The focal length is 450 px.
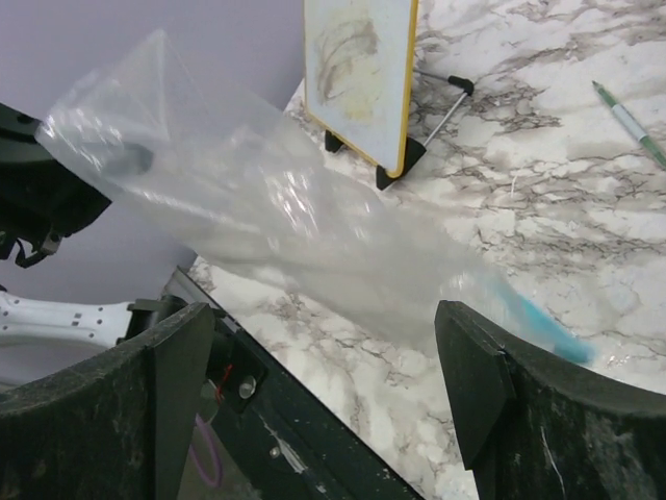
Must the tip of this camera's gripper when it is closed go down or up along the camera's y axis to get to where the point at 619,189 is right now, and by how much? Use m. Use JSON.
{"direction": "up", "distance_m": 0.072}

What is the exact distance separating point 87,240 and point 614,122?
77.2 centimetres

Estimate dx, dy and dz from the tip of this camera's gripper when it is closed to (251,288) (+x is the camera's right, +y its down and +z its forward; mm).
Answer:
(-121, 38, 542)

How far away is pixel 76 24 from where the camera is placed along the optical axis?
0.675m

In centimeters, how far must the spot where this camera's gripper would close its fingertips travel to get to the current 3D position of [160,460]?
6.5

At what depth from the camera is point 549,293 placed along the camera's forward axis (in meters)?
0.387

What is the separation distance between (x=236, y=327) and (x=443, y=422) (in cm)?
36.0

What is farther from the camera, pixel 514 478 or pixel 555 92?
pixel 555 92

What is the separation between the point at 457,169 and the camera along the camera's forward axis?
517 millimetres

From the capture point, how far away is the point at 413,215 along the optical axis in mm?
531

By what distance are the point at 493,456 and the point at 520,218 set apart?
0.378 metres

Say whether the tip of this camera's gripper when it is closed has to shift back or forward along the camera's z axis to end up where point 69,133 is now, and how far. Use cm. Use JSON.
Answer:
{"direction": "forward", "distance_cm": 4.0}

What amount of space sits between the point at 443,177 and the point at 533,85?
5.45 inches

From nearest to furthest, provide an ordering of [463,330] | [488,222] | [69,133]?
[463,330] → [69,133] → [488,222]

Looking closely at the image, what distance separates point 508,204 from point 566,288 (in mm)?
109

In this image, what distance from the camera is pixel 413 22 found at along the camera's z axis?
1.444 ft

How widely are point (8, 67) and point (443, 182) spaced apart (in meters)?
0.625

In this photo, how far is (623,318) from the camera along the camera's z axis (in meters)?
0.341

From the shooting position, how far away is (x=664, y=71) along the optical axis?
0.399 m

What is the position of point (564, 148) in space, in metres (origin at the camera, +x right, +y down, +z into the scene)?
(0.227, -0.100, 0.435)

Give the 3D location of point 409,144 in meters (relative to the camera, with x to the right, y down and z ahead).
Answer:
(0.095, -0.131, 0.557)

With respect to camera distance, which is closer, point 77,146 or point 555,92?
point 77,146

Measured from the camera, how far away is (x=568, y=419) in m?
0.064

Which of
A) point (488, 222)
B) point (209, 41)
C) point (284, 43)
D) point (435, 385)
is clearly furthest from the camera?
point (284, 43)

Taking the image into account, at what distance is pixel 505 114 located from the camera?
503 mm

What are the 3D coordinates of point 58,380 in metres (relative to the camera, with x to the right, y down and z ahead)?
(-0.052, 0.025, 0.085)

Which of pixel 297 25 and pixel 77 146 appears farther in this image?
pixel 297 25
